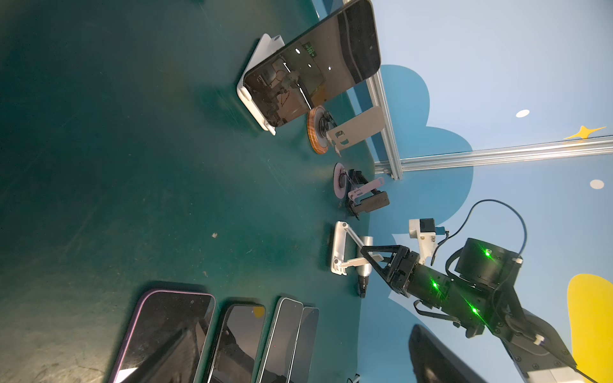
What's the z-distance of pixel [93, 170] from the camera in centimetres? Round it.
15

Depth estimate for pixel [324, 180], please. Answer in centimetres. Round it.
47

From the camera's point of view, which is nearer: pixel [142, 339] or pixel [549, 270]?
pixel [142, 339]

